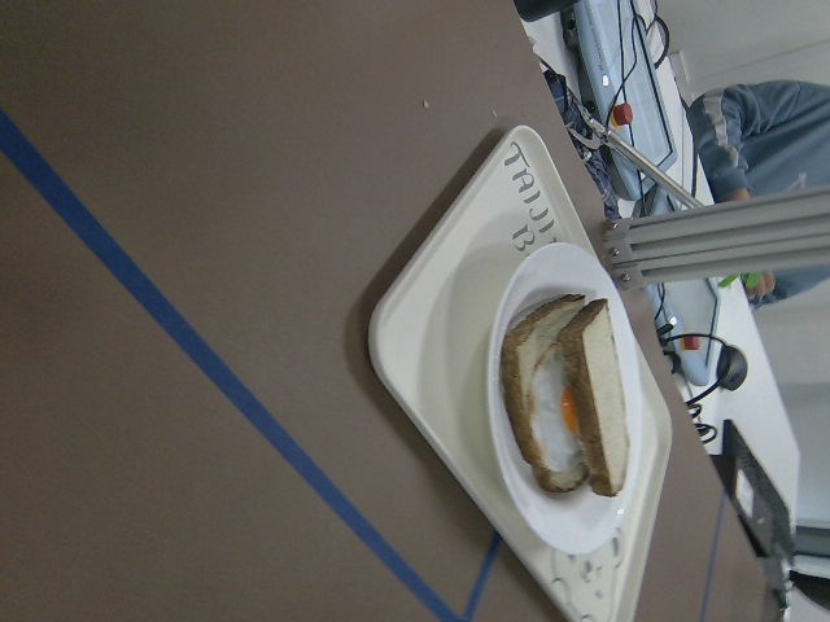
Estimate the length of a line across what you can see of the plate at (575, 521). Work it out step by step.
Physical span ~ 23.9 cm
Edges: (557, 243), (572, 554)
Span in the image = sqrt((572 - 557)**2 + (554 - 243)**2) = 311 px
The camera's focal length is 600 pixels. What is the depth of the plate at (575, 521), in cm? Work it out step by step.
Distance = focal length * physical span / span in the image = 600 * 23.9 / 311 = 46.1 cm
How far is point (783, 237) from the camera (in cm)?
50.4
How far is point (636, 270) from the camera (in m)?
0.583
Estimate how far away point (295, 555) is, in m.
0.298
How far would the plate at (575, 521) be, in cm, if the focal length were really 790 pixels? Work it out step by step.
Distance = focal length * physical span / span in the image = 790 * 23.9 / 311 = 60.7 cm
